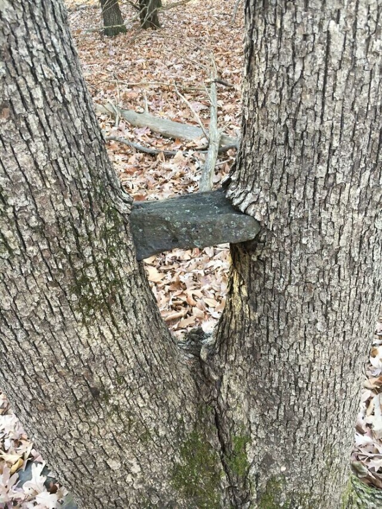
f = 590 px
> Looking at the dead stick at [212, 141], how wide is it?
The dead stick at [212, 141]: about 65 mm.
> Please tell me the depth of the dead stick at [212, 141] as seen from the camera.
The dead stick at [212, 141] sits about 3606 mm away.
